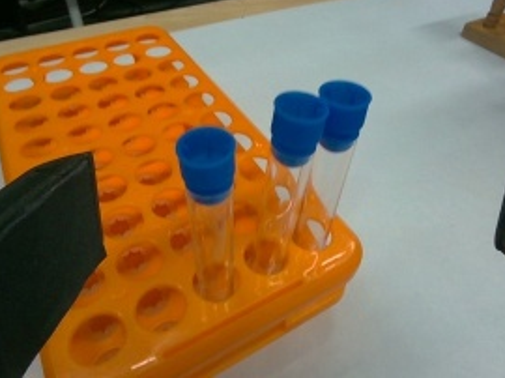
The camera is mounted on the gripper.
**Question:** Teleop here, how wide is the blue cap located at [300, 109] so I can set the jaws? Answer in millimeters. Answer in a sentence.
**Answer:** Measured across, the blue cap located at [300, 109] comes to 15 mm.

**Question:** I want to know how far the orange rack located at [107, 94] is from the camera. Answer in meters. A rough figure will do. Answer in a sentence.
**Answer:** The orange rack located at [107, 94] lies at roughly 0.24 m from the camera.

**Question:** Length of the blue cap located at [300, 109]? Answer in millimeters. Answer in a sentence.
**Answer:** The span of the blue cap located at [300, 109] along its longest direction is 23 mm.

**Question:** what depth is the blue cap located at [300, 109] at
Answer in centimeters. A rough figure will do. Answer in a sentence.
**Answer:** The distance between the lens and the blue cap located at [300, 109] is 12 cm.

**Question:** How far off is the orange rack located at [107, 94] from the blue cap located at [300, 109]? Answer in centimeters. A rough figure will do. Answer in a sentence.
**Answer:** From the blue cap located at [300, 109] to the orange rack located at [107, 94] it is 16 cm.

